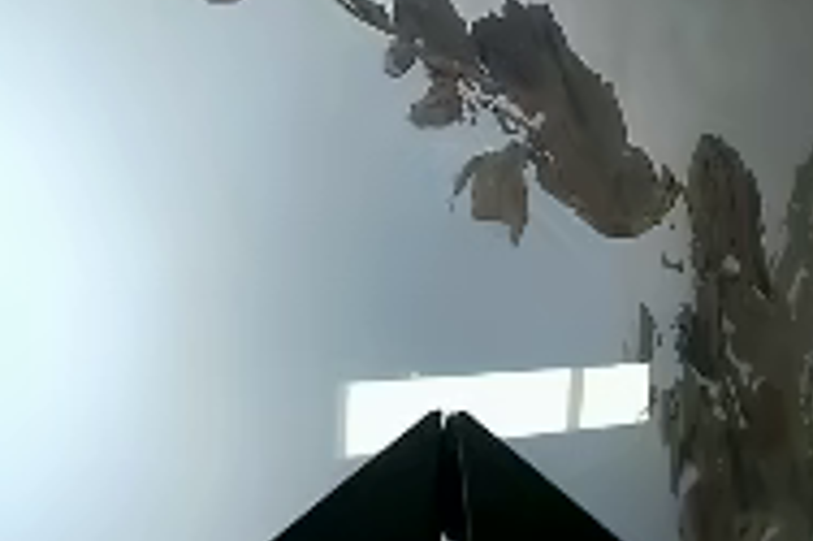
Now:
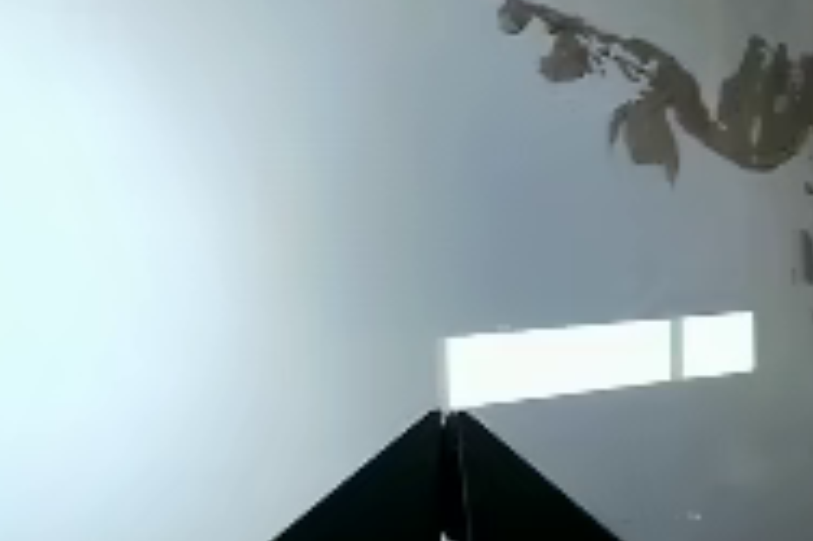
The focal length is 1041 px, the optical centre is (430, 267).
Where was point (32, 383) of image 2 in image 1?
out of view
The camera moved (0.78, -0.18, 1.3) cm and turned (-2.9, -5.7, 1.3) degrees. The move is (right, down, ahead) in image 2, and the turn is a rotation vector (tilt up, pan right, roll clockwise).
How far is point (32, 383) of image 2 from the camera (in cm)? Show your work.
Same point in image 1: out of view, so can't triangulate
Depth: about 39.2 cm
